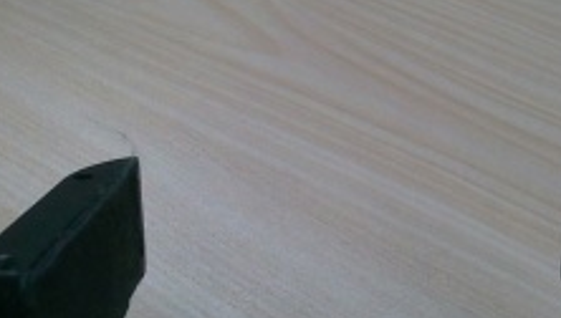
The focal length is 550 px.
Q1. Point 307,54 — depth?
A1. From the viewpoint of this photo, point 307,54 is 8.2 inches away.

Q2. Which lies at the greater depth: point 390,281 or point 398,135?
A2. Of point 390,281 and point 398,135, the one sitting further away is point 398,135.

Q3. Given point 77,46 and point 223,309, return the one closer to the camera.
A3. Checking point 77,46 against point 223,309, the one with less depth is point 223,309.

